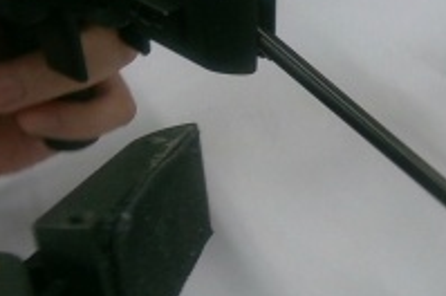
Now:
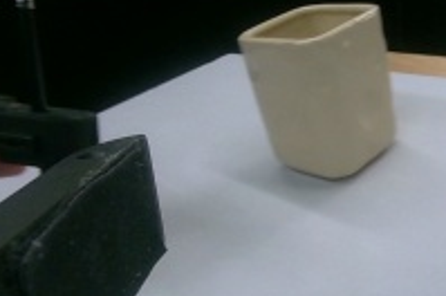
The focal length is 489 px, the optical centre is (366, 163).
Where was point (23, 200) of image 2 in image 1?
on the gripper
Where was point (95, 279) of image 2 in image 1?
on the gripper
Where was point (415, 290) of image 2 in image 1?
out of view
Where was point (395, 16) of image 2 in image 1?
out of view
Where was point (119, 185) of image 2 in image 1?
on the gripper
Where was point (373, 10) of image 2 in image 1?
out of view
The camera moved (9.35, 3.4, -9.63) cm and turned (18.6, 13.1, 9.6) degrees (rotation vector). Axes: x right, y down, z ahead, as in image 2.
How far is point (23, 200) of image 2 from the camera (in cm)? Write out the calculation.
Same point in image 1: it moves with the camera, so can't triangulate
Depth by eye ≈ 6.6 cm
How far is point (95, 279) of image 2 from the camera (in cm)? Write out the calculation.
Same point in image 1: it moves with the camera, so can't triangulate
Depth by eye ≈ 6.9 cm
